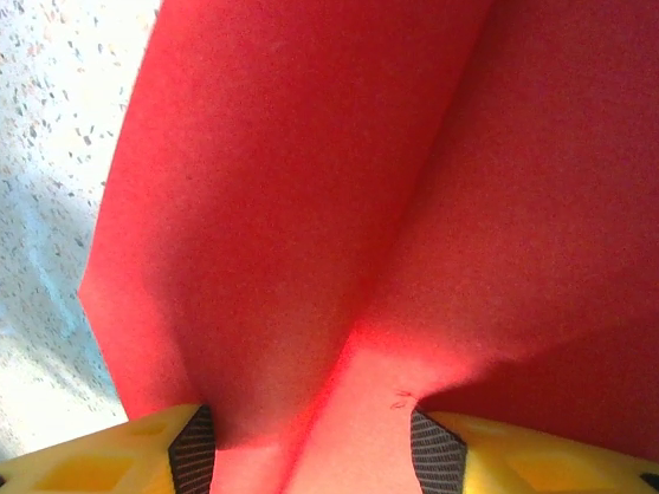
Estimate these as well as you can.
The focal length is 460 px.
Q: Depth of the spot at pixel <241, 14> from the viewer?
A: 66 millimeters
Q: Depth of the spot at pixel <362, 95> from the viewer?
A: 64 millimeters
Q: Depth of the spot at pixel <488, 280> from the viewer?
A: 68 millimeters
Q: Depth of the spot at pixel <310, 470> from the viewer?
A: 107 millimeters
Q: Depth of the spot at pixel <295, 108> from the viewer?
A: 68 millimeters
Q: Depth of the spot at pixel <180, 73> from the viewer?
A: 75 millimeters
